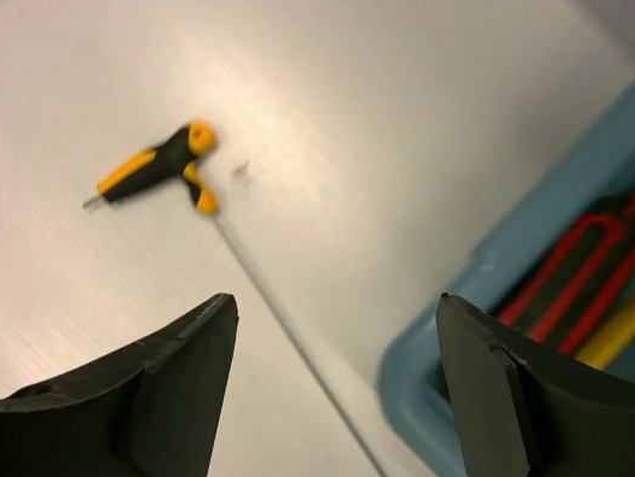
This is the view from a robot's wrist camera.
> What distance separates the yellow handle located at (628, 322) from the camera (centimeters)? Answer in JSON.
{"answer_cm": 27.8}
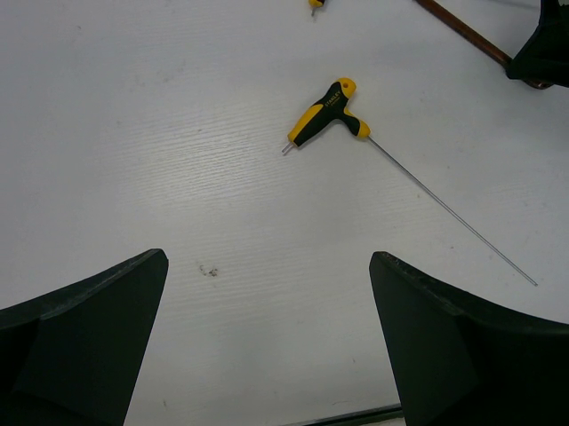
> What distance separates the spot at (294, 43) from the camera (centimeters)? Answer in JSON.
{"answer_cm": 32.6}
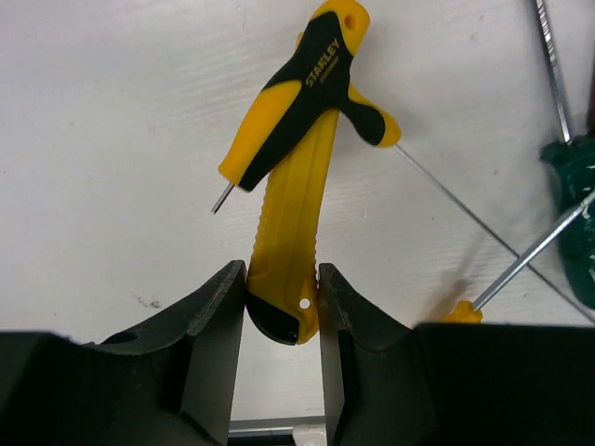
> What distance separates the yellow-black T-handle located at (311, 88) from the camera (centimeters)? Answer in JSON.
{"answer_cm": 12.8}
